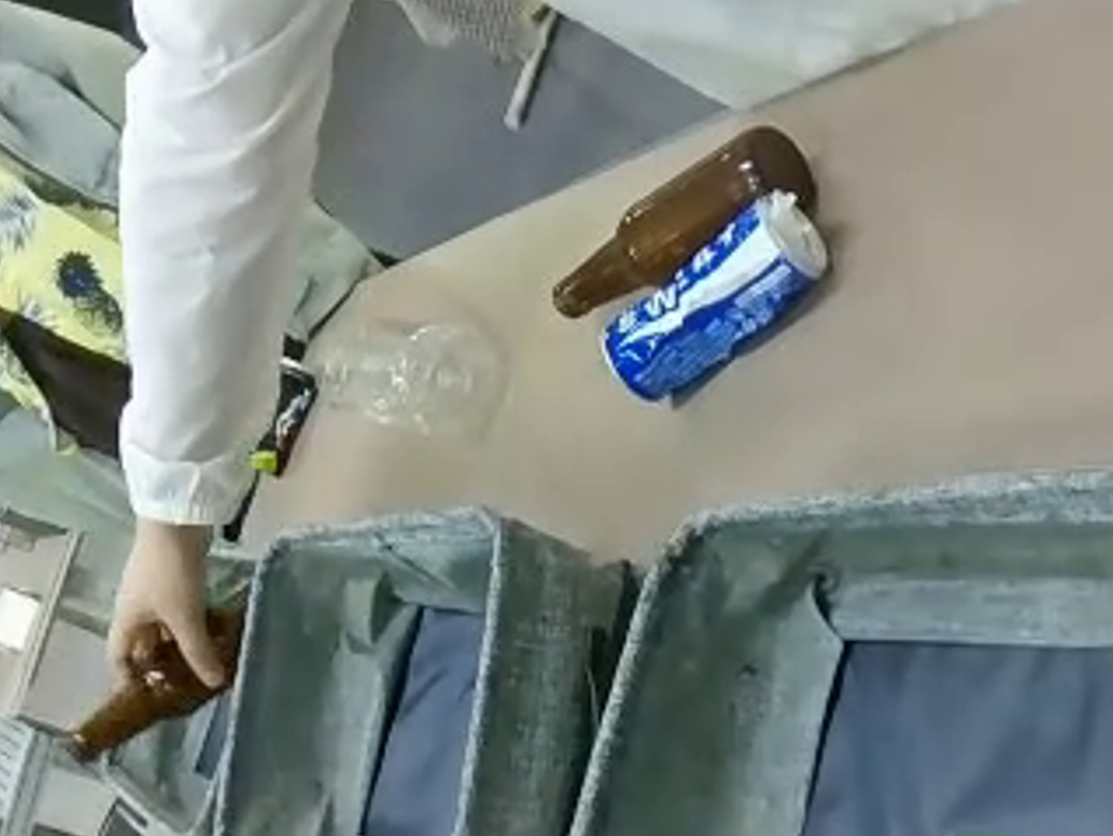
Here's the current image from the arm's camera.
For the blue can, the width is 5.1 cm.
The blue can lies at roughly 61.4 cm from the camera.
